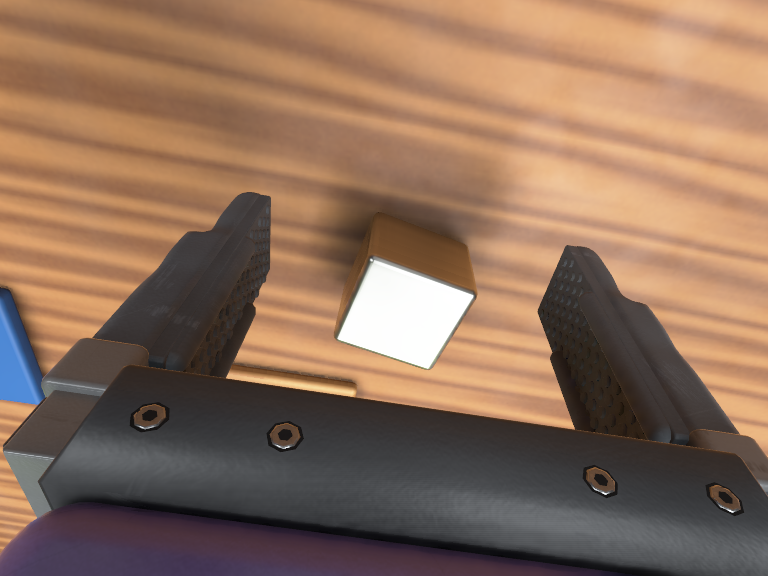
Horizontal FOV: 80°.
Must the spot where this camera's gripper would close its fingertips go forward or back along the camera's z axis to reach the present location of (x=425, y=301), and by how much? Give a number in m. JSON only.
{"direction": "forward", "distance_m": 0.019}

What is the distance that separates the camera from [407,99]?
170mm

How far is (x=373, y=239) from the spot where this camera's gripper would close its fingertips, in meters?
0.03

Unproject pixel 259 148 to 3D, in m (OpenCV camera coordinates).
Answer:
(-0.050, -0.056, 0.183)

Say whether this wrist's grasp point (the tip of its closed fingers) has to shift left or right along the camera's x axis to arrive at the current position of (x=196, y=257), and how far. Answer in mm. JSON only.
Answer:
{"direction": "left", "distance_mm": 54}

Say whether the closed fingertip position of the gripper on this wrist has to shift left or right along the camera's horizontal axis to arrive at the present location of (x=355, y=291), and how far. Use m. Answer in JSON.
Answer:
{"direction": "left", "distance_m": 0.020}

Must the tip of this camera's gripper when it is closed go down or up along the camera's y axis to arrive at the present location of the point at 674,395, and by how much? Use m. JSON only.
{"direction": "down", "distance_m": 0.032}

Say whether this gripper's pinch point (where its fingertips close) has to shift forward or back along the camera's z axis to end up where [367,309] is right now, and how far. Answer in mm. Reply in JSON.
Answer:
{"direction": "forward", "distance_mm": 23}

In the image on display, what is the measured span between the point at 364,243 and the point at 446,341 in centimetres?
5.2

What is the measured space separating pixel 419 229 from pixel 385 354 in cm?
5.5

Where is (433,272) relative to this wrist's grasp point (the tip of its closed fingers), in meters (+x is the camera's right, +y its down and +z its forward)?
(0.009, 0.005, 0.016)

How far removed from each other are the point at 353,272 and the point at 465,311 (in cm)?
5.0

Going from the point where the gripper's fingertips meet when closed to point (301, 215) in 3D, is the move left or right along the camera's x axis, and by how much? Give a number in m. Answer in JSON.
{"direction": "left", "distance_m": 0.046}

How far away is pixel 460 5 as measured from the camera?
0.15 meters

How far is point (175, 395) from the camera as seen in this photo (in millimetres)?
63

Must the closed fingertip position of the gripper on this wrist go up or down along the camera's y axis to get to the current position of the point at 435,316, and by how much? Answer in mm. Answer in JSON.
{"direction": "down", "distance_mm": 21}

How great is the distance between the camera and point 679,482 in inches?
2.52

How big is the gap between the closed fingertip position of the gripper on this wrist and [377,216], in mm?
44

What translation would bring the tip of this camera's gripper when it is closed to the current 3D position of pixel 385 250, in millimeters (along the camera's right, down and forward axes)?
(-9, -3, 16)

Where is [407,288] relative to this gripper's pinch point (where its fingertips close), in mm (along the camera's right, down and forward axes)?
(-1, 11, 16)
